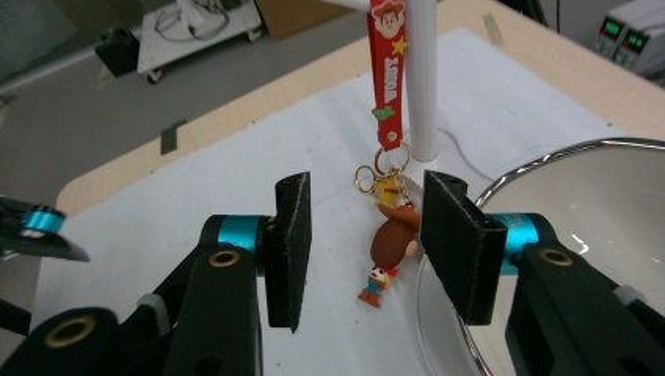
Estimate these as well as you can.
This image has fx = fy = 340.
Next, the distance between the point at column 535, row 105 and the white stand at pixel column 422, row 77. Answer: 13.5 cm.
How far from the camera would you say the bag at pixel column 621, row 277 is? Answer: No bag in view, so I can't say.
